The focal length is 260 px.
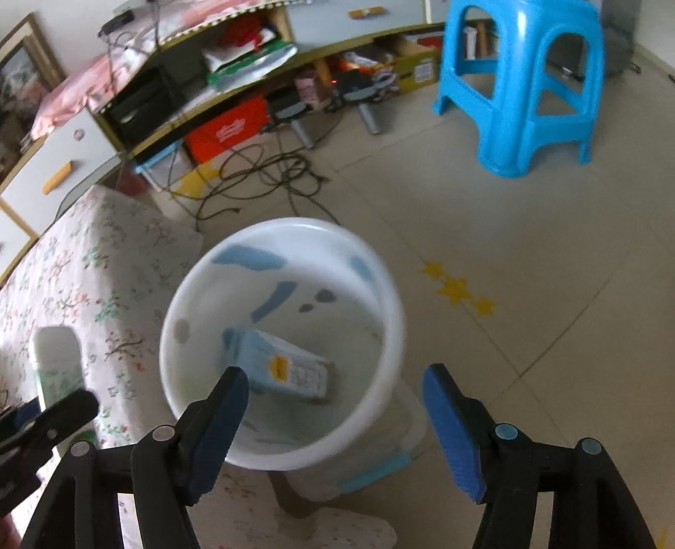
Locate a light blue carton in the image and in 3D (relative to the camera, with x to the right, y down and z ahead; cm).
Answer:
(287, 371), at (-5.0, 8.8, 28.3)

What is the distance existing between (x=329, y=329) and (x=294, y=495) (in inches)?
8.87

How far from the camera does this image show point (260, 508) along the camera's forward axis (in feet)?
0.634

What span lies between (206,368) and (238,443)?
0.268 ft

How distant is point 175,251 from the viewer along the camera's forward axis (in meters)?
0.420

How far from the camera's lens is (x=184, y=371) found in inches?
8.30

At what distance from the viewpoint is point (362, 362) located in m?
0.314

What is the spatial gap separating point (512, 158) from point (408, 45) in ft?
1.855

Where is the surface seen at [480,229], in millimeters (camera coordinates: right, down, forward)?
(285, -110, 520)

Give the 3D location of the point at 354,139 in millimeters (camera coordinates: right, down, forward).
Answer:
(49, -385, 706)

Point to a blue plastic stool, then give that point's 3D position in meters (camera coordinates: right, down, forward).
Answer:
[523, 84], at (0.363, -0.388, 0.379)

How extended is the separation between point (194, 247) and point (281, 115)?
1.439ft

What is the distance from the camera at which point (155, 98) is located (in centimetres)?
50.4

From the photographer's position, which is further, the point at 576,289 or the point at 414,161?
the point at 414,161

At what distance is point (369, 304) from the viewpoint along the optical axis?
0.246 metres

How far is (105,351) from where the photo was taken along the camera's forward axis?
0.658ft

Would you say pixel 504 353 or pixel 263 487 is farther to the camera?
pixel 504 353

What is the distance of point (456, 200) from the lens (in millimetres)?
560

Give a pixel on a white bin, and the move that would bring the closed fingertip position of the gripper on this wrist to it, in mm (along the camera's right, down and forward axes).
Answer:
[379,295], offset (27, -29, 57)

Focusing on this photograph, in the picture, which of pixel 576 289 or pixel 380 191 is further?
pixel 380 191
